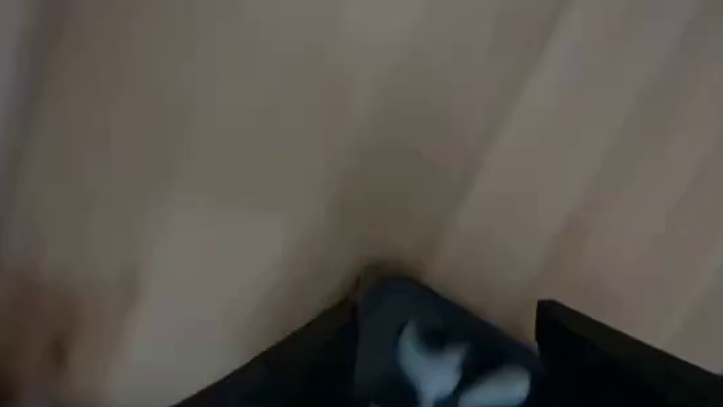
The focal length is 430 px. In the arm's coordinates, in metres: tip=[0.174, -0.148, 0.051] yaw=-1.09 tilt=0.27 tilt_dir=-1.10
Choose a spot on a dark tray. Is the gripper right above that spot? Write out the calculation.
Dark tray: at (436, 359)
Going straight down, the gripper lands at: (397, 240)
Offset right in the image ≈ 0.011 m
Offset up in the image ≈ -0.044 m
Image right, in the arm's axes = (cos(yaw), sin(yaw)) = (cos(-1.09), sin(-1.09)) = (0.462, -0.887)
Image up, in the arm's axes = (-sin(yaw), cos(yaw)) = (0.887, 0.462)
Move = offset right × image right + offset up × image up = 0.011 × (0.462, -0.887) + (-0.044) × (0.887, 0.462) = (-0.034, -0.030) m
New position = tip + move = (0.174, -0.148) + (-0.034, -0.030) = (0.140, -0.178) m
Distance to move = √((-0.034)² + (-0.030)²) = 0.045 m
Lined up (within 0.02 m)? 0.045 ≥ 0.02, so no
